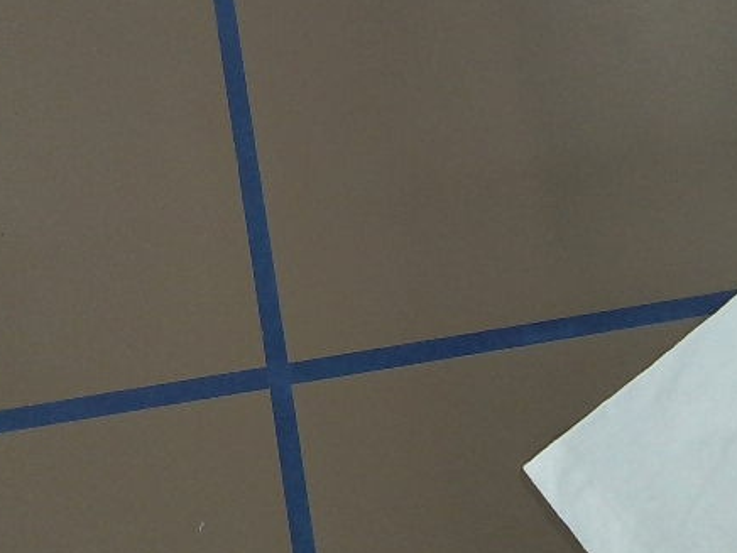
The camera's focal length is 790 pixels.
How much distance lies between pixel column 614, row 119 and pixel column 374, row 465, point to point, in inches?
8.0
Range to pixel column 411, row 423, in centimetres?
36.0
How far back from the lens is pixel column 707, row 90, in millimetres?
391
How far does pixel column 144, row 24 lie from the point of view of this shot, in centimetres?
38.4
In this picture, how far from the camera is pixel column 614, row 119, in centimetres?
38.6
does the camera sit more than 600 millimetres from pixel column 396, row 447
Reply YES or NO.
NO
